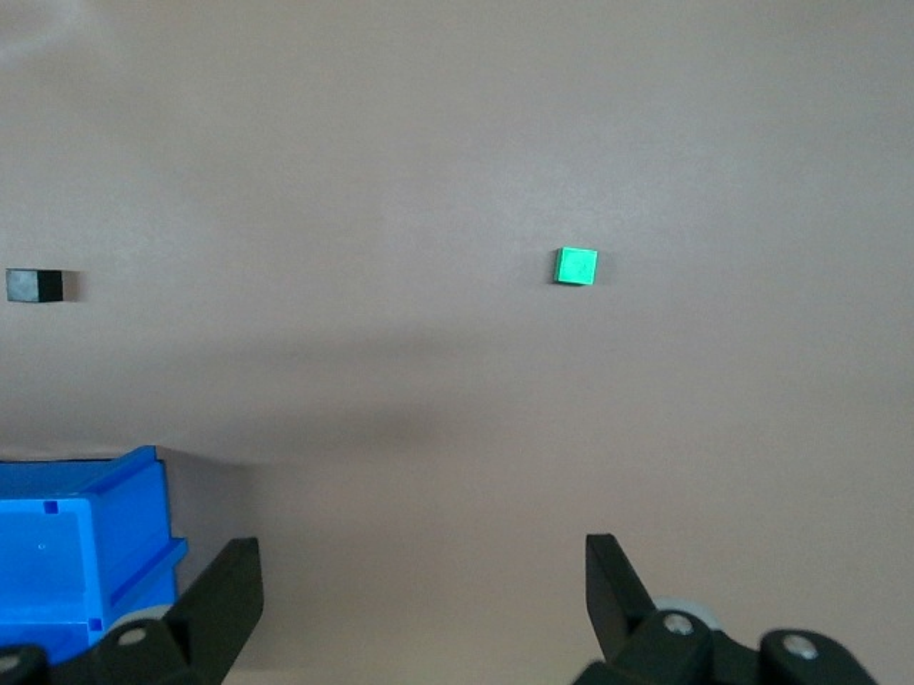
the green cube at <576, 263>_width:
4.1 centimeters.
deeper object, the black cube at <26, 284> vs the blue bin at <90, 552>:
The black cube.
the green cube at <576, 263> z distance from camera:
56.6 centimeters.
